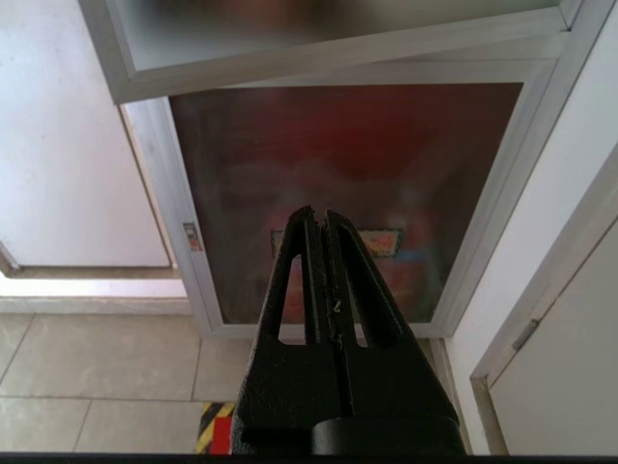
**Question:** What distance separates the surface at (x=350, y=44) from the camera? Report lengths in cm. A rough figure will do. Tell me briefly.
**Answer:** I'd estimate 53 centimeters.

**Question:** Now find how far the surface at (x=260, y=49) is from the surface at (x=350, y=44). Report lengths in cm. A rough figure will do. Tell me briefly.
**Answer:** That's roughly 12 centimeters.

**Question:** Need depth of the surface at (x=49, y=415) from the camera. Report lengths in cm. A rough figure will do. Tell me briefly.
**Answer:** It's roughly 114 centimeters from the lens.

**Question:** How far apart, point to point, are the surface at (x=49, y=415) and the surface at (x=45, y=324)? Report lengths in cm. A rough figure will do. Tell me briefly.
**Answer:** They're about 33 centimeters apart.

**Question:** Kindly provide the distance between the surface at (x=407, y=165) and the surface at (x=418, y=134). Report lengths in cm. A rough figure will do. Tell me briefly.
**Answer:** I get 7 centimeters.

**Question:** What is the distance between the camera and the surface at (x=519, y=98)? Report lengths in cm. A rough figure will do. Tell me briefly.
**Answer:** Maybe 69 centimeters.

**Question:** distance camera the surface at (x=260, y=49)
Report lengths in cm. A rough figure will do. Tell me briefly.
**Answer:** 50 centimeters, roughly.

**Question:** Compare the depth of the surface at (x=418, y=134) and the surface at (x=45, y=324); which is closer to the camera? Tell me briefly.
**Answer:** The surface at (x=418, y=134) is closest.

